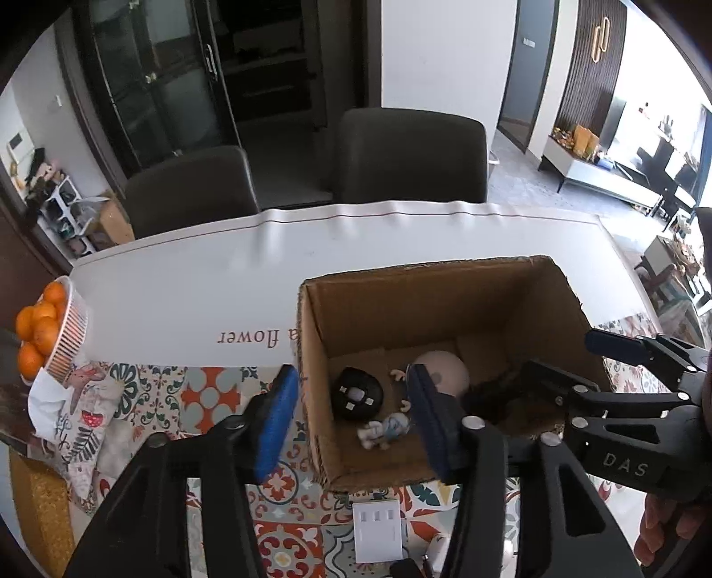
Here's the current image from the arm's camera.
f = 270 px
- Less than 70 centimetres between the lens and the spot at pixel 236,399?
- yes
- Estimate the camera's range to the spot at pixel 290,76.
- approx. 217.3 centimetres
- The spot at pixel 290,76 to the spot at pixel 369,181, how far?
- approx. 277.7 centimetres
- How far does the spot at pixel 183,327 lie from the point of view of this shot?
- approx. 36.4 centimetres
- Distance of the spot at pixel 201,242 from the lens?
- approx. 46.1 centimetres
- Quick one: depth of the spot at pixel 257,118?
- approx. 256.7 centimetres
